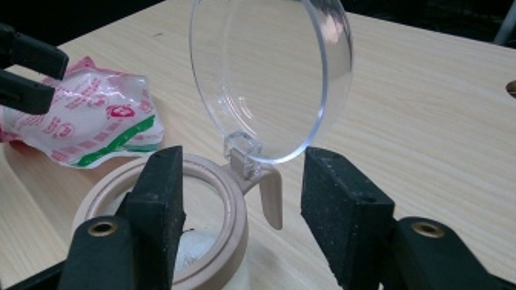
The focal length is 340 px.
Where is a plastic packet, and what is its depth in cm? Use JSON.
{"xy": [100, 125], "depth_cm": 28.6}
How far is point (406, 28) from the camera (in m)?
0.448
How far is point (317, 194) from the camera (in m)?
0.091
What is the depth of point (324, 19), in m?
0.099
